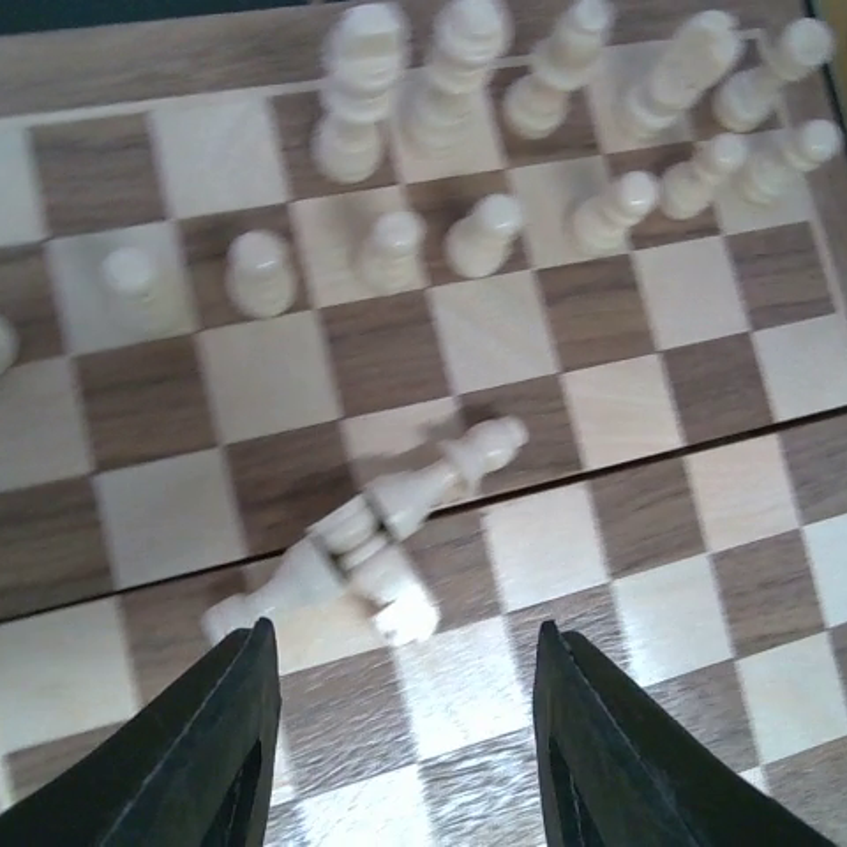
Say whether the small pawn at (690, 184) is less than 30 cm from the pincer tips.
yes
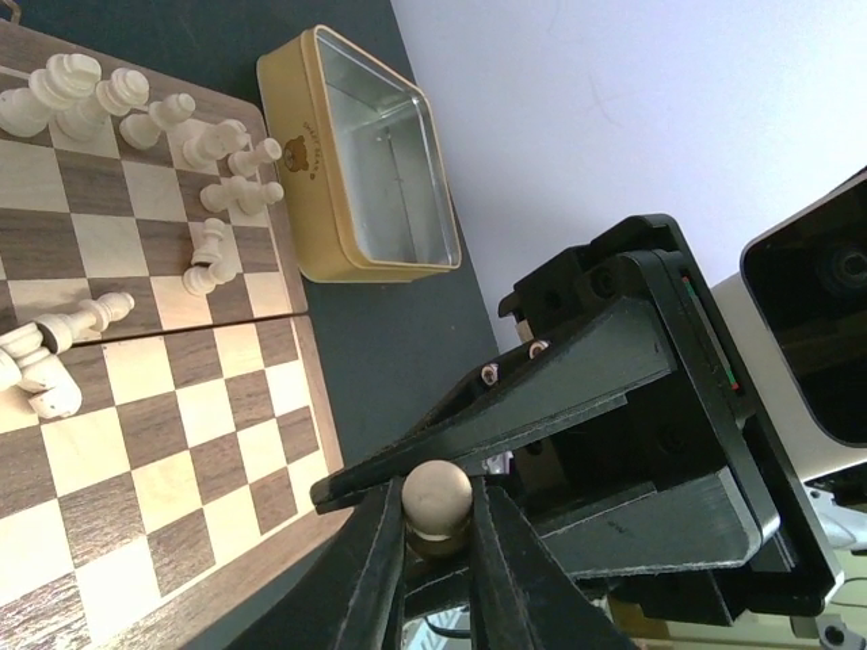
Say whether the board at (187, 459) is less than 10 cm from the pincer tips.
no
